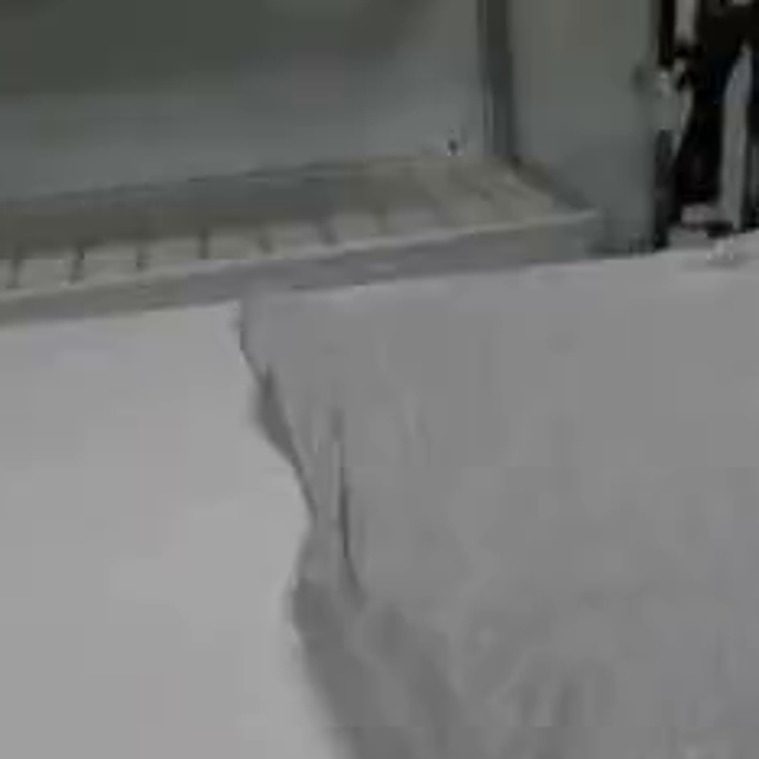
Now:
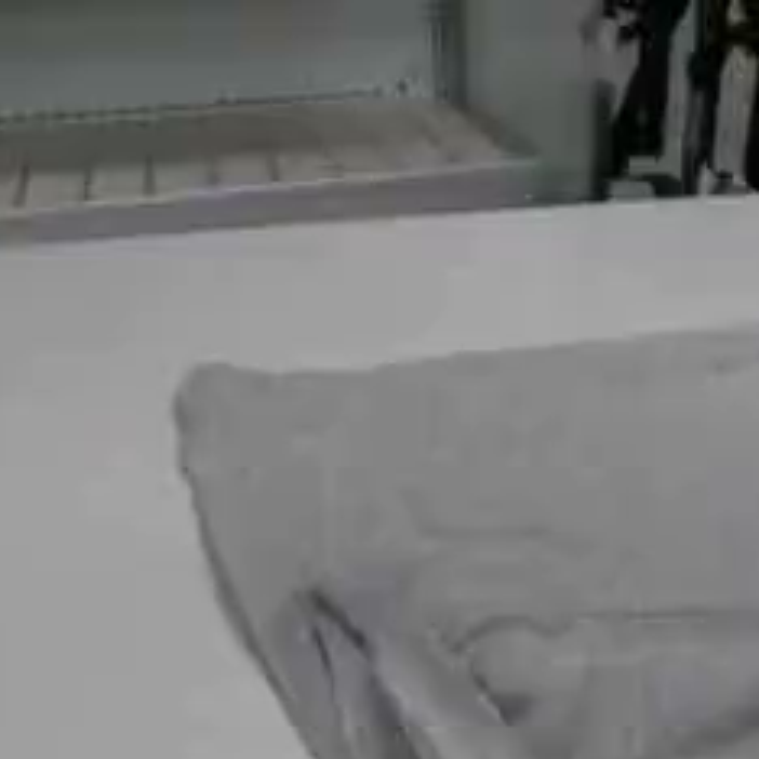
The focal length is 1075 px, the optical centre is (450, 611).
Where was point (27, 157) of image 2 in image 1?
[81, 234]
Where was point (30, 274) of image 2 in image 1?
[81, 347]
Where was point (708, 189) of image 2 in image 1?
out of view
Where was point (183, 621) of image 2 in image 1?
[236, 719]
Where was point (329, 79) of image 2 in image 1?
[380, 143]
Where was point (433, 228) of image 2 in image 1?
[491, 284]
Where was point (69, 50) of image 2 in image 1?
[124, 127]
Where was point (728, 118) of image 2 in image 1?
out of view
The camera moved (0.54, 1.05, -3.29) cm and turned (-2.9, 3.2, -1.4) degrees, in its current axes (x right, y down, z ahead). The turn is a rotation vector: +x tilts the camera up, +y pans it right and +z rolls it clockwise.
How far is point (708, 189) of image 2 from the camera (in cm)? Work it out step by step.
Same point in image 1: out of view, so can't triangulate
Depth: about 115.0 cm
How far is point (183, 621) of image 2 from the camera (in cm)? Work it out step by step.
Same point in image 1: (236, 719)
Lens distortion: small
With the camera's turn undone = (236, 719) rotated by (2.9, -3.2, 1.4) degrees = (172, 659)
Disparity in y = 659 - 621 = 38 px
Pixels from centre = 659 - 611 = 48 px
Depth = (focal length * move down - pixels from centre * move ahead) / disparity = (1075 * 1.05 - 48 * (-3.29)) / 38 = (1128.75 - (-157.92)) / 38 = 1286.67 / 38 = 33.9 cm
